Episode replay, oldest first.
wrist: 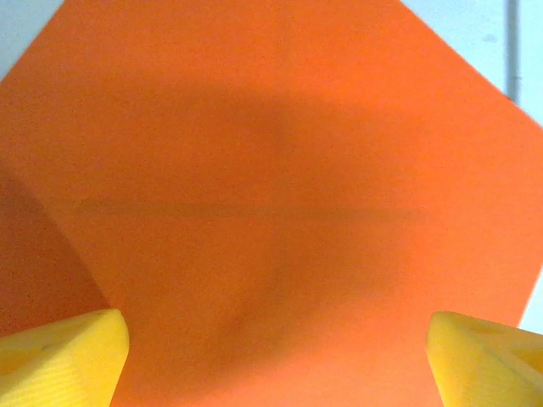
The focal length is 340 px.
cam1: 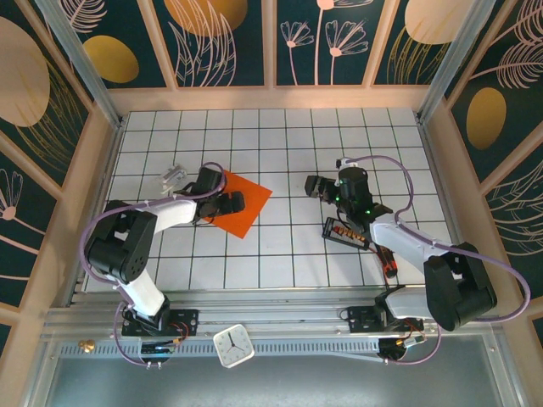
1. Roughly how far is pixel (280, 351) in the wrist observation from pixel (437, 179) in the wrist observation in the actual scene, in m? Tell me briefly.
About 0.084 m, straight-line.
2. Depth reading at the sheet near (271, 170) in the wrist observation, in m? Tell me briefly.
0.108 m from the camera.
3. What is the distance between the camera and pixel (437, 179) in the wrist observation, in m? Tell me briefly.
Looks like 0.126 m.
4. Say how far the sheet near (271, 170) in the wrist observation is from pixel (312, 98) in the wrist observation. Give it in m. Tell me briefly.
Looks like 0.028 m.
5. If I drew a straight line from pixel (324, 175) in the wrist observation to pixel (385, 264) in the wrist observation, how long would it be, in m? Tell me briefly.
About 0.039 m, straight-line.
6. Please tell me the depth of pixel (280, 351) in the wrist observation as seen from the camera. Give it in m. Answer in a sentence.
It's about 0.108 m away.
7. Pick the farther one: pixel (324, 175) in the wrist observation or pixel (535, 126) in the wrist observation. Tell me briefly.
Probably pixel (535, 126) in the wrist observation.
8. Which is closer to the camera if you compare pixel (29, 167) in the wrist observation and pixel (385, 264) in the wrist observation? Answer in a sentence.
The nearer one is pixel (29, 167) in the wrist observation.
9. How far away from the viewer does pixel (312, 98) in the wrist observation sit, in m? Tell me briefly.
Maybe 0.112 m.
